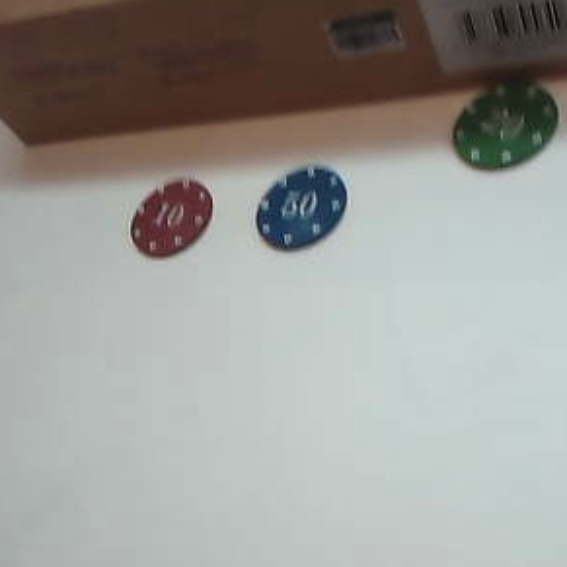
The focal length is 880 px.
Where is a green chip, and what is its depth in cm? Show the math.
Location: (507, 125)
Edge pixels: (459, 149), (555, 101)
Size in the image = √((555 − 459)² + (149 − 101)²) = 107 px
Physical size ≈ 3.8 cm
Distance from the camera = focal length × physical size / size in the image = 880 × 3.8 / 107 = 31.3 cm
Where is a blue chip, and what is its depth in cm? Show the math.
Location: (304, 205)
Edge pixels: (260, 229), (344, 187)
Size in the image = √((344 − 260)² + (229 − 187)²) = 94 px
Physical size ≈ 3.7 cm
Distance from the camera = focal length × physical size / size in the image = 880 × 3.7 / 94 = 34.6 cm
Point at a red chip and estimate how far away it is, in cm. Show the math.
Location: (174, 215)
Edge pixels: (140, 249), (204, 186)
Size in the image = √((204 − 140)² + (249 − 186)²) = 90 px
Physical size ≈ 3.8 cm
Distance from the camera = focal length × physical size / size in the image = 880 × 3.8 / 90 = 37.2 cm
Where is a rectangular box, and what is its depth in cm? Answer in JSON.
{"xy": [75, 49], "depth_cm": 36.6}
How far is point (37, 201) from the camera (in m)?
0.413
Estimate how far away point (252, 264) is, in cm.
34.7
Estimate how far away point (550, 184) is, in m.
0.309
